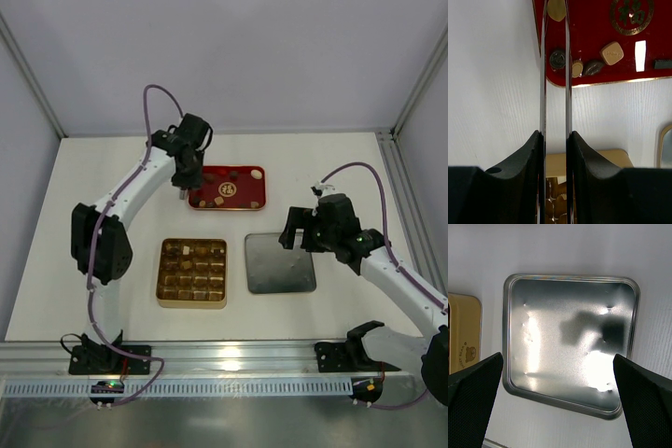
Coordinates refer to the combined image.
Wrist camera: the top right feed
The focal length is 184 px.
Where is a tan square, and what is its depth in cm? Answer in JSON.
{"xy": [612, 53], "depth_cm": 23.8}
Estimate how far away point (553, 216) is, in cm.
30.0
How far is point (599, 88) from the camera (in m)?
0.269
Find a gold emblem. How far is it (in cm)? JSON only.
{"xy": [631, 16], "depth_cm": 23.0}
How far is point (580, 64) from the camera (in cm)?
24.0
